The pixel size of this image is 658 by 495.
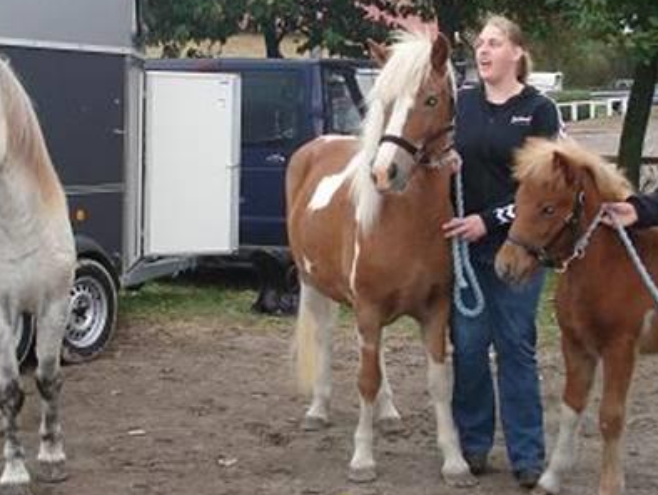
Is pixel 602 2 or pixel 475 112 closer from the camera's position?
pixel 475 112

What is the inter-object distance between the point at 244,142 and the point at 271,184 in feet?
1.46

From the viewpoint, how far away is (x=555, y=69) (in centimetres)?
5210

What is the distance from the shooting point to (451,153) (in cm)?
523

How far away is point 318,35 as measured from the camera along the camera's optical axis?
14419mm

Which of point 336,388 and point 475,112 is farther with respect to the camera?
point 336,388

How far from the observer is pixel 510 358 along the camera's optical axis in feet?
17.5

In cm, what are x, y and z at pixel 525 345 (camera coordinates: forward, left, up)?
(531, -82, -40)

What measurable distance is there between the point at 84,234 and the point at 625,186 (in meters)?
4.14

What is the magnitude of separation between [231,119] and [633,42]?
3.90 metres

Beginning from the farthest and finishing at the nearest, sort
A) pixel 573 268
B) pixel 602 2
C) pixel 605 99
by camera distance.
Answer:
pixel 605 99 → pixel 602 2 → pixel 573 268

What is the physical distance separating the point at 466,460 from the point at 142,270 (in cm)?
395

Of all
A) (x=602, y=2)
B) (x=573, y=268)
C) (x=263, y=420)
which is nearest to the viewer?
(x=573, y=268)

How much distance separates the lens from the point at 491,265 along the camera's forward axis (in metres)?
5.29

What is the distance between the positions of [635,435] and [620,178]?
6.51 feet

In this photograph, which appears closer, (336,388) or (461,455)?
(461,455)

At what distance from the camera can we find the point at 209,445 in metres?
6.15

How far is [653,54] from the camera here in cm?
1126

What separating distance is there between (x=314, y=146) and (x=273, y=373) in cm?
157

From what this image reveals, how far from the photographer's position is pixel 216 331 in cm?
923

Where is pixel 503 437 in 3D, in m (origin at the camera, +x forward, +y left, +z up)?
(6.14, -0.84, -0.91)

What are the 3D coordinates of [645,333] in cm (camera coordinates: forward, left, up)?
(485, -120, -32)

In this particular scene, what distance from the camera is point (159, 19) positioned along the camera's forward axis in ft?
43.4
